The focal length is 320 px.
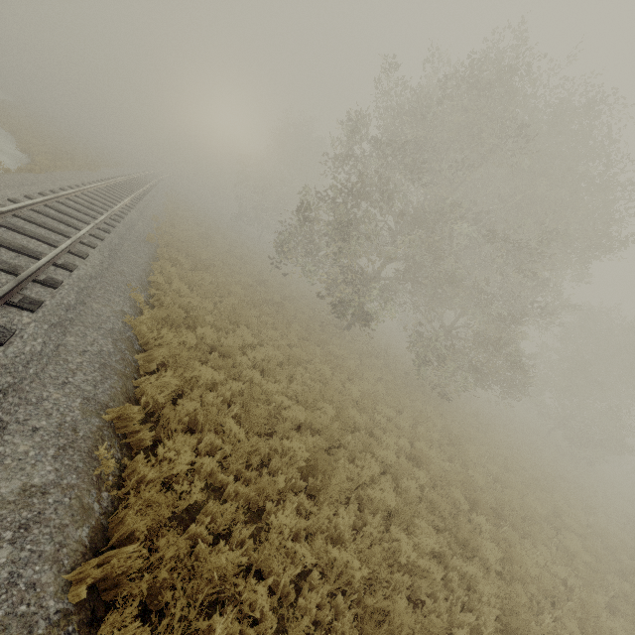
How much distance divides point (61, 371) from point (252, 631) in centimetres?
443

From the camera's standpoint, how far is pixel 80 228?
34.1ft

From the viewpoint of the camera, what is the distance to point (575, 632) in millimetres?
6344

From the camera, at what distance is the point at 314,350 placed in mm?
13680

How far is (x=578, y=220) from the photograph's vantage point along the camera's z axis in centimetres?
1680

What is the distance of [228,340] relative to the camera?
944cm

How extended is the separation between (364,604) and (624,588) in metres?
9.90

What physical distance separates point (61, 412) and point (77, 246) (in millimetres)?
6835

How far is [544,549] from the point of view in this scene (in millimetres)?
8727

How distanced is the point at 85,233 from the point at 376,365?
13.9 m

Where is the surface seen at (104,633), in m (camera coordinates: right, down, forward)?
(-1.94, 2.88, 2.89)

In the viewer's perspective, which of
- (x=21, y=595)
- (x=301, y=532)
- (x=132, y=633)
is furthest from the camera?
(x=301, y=532)

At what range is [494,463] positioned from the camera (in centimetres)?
1320

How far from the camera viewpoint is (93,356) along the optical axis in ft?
18.5

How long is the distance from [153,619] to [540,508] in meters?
12.3

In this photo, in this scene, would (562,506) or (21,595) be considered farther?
(562,506)

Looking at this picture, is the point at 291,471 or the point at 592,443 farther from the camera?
the point at 592,443

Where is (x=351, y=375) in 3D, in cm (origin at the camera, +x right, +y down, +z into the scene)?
(142, 240, 1315)

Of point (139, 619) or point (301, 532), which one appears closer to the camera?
point (139, 619)

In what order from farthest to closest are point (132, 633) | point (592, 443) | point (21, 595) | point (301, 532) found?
point (592, 443) > point (301, 532) > point (132, 633) > point (21, 595)

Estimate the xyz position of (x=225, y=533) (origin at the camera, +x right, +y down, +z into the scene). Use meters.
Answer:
(-1.34, 3.14, 4.62)

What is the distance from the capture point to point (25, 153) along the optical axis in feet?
61.6
